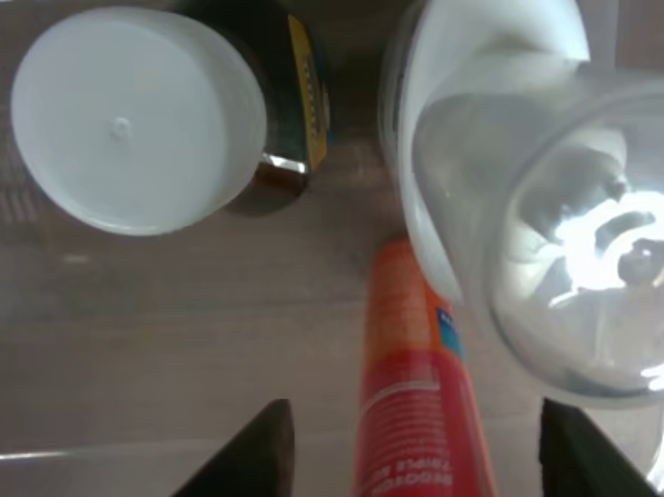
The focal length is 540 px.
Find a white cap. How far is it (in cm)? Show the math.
Location: (140, 117)
Edge pixels: (138, 9), (138, 235)
Size in pixels = 235 - 9 = 226 px
Real size ≈ 3.0 cm
Depth = focal length × real size / size in pixels = 540 × 3.0 / 226 = 7.2 cm
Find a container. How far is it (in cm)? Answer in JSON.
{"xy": [85, 349], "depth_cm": 20.7}
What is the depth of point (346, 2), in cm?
17.3
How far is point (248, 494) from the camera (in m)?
0.068
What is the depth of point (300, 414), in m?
0.220
